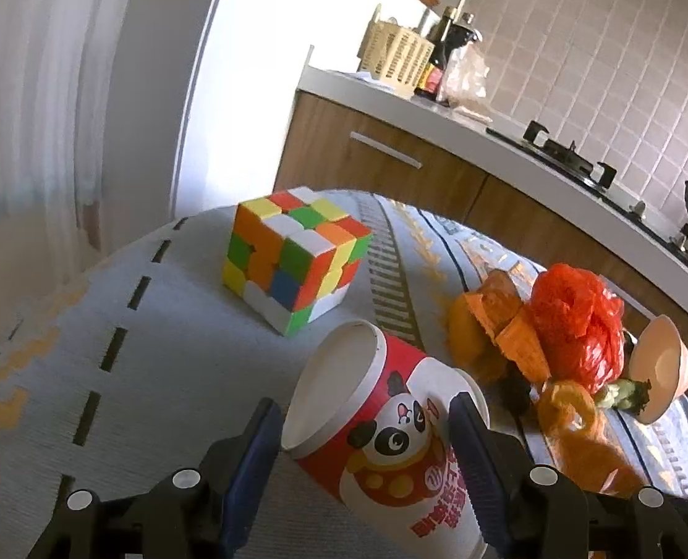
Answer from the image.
- Distance of the round table at pixel <58, 364> from the lens in inches?
- About 5.3 inches.
- Seen from the camera, which is farther off, the surface at <66, 484> or the surface at <387, 239>?
- Probably the surface at <387, 239>.
- Tell me how far it is between the surface at <188, 43> and the surface at <299, 68>. I need it in inches.
- My estimate is 9.4 inches.
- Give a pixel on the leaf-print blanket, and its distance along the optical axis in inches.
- I can't find the leaf-print blanket in this picture.
- Point to a kitchen counter, then give the depth in inches.
- <532, 162>, 19.5 inches
